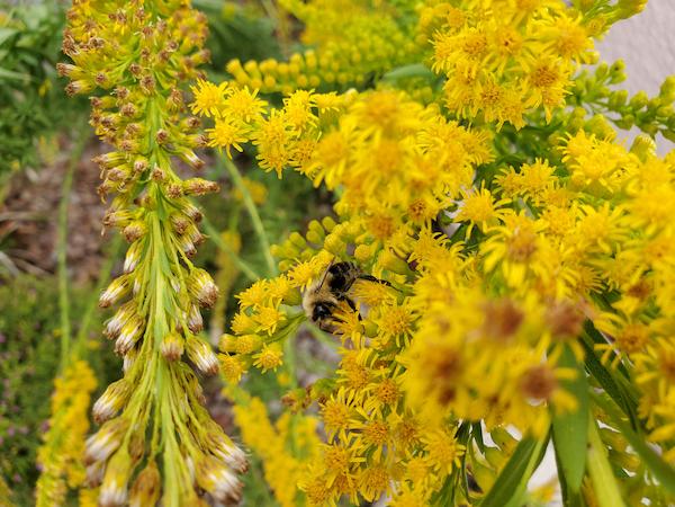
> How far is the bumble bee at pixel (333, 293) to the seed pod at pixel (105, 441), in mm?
Best guess: 52 millimeters.
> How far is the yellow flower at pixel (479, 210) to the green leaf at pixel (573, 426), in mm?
Best guess: 40 millimeters.
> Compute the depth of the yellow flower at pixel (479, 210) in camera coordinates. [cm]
Roughly 13.9 centimeters.
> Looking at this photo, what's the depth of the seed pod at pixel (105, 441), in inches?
It's about 4.7 inches away.
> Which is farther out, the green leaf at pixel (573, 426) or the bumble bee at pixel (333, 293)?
It's the bumble bee.
